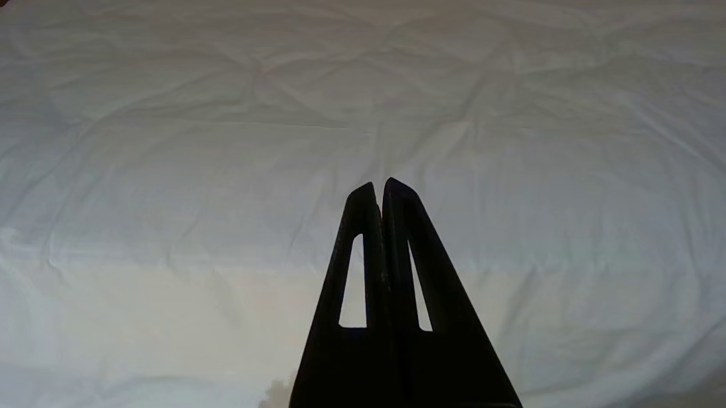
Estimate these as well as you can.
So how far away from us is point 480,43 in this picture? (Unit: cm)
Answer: Depth: 57.0 cm.
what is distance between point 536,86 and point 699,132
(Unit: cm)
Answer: Straight line: 15.5 cm.
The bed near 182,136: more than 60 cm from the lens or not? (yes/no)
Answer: No
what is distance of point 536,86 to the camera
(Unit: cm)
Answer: Point 536,86 sits about 48.6 cm away.
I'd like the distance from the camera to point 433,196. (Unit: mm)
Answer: Roughly 365 mm from the viewpoint.
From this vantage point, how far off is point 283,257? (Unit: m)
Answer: Estimated at 0.341 m.
